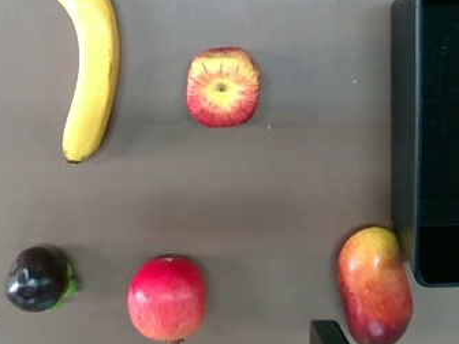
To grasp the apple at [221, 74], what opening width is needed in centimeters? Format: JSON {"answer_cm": 6.0}
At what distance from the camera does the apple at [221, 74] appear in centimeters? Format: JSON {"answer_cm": 44.1}
